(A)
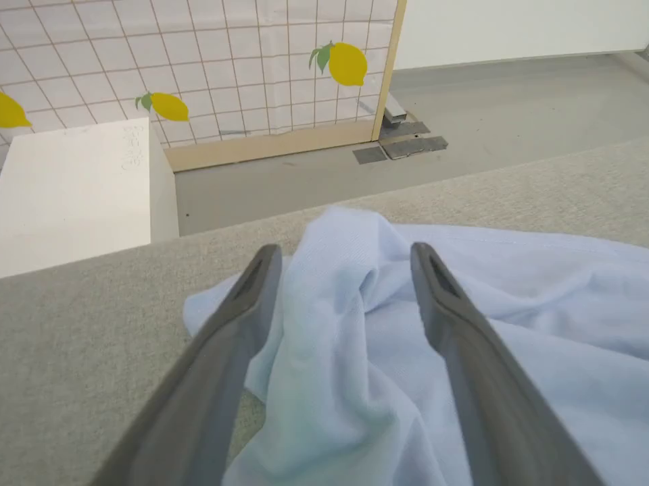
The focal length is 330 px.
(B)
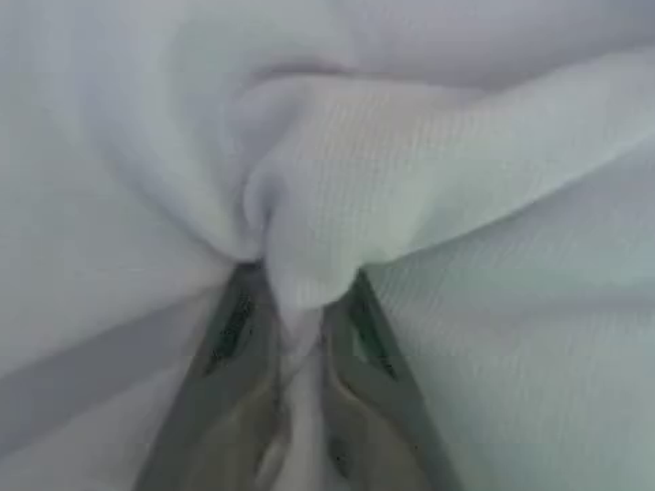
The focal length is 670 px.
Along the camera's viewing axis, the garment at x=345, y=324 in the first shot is 5 inches out.
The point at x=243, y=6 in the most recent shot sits 3 inches from the camera.
